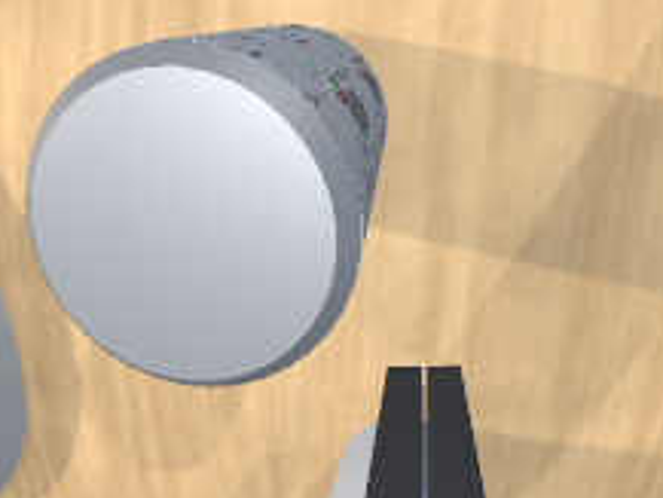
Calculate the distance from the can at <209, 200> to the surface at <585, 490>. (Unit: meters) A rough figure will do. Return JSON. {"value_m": 0.24}
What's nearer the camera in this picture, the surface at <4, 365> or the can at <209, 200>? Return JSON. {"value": "can at <209, 200>"}
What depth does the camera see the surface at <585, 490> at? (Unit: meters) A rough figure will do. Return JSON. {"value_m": 0.27}
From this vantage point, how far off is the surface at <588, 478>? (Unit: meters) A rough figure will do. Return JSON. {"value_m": 0.27}
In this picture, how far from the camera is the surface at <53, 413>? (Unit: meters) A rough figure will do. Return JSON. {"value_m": 0.29}
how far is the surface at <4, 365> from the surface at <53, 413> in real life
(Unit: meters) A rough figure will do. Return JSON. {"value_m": 0.04}
